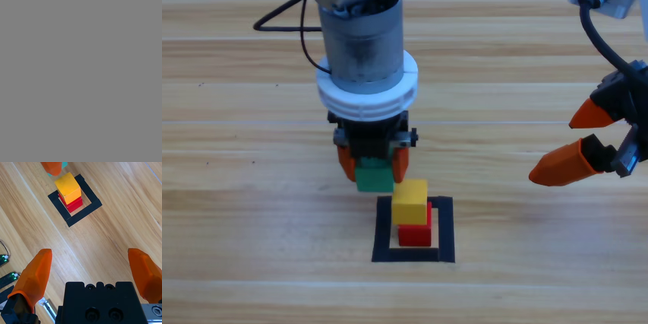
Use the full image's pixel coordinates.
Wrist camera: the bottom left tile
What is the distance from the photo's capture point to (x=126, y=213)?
0.331 meters

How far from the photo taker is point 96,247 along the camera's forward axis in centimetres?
33.1

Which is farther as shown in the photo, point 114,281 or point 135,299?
point 114,281

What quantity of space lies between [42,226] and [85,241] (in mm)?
118

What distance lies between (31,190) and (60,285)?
260 mm

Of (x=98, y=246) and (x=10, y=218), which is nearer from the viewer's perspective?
(x=98, y=246)

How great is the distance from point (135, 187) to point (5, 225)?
13.87 inches

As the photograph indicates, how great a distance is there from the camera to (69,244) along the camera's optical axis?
1.102 feet

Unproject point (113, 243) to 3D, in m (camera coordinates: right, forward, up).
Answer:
(0.081, 0.328, 0.000)

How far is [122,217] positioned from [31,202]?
238mm

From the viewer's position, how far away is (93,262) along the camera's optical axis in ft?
1.077

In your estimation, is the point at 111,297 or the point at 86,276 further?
the point at 86,276

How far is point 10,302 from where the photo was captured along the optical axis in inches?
3.10

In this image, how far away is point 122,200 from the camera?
13.16 inches

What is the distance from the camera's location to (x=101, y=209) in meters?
0.337

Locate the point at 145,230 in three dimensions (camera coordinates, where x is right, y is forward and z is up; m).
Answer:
(0.160, 0.325, 0.032)

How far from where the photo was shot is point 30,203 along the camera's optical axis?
351 millimetres
